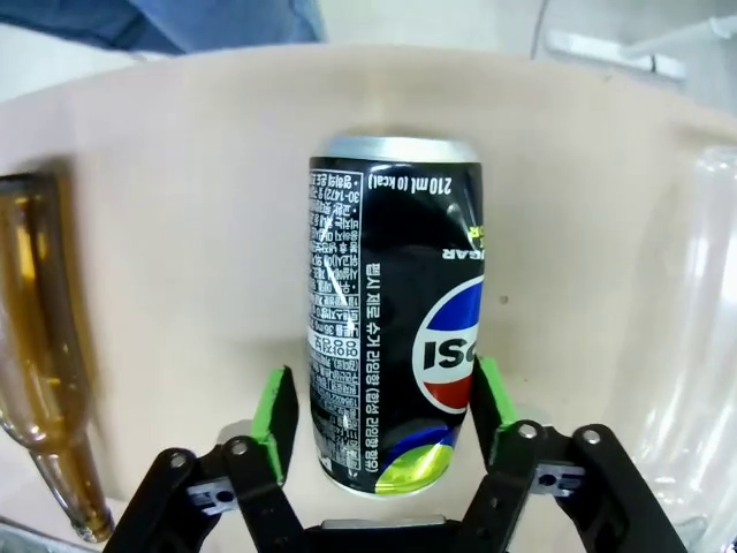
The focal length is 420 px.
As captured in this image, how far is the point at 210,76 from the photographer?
5.45 inches

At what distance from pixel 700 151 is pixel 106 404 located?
1.032ft

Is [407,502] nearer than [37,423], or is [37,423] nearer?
[37,423]

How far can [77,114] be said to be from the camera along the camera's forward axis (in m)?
0.140

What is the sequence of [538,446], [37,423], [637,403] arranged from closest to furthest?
[538,446]
[37,423]
[637,403]

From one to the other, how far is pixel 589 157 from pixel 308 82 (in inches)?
4.43

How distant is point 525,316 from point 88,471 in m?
0.220

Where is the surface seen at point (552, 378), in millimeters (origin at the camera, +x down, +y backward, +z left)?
(42, -174, -83)

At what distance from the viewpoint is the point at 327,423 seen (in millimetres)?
132

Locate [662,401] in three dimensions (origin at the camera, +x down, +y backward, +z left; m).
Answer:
(0.062, -0.180, -0.157)

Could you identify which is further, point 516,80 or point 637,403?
point 637,403

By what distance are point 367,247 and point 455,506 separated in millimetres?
158

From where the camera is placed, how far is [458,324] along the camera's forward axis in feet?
0.401

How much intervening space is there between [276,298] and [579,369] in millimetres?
137

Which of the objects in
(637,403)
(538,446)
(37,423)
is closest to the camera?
(538,446)

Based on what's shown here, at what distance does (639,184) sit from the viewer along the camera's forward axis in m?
0.150

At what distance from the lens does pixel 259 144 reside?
0.480 feet

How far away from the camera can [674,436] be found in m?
0.188

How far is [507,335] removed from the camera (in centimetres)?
16.8

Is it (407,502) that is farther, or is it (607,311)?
(407,502)

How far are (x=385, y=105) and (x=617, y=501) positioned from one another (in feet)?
0.466

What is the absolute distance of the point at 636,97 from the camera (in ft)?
0.456

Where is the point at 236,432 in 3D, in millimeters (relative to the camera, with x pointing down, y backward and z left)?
(43, -112, 38)
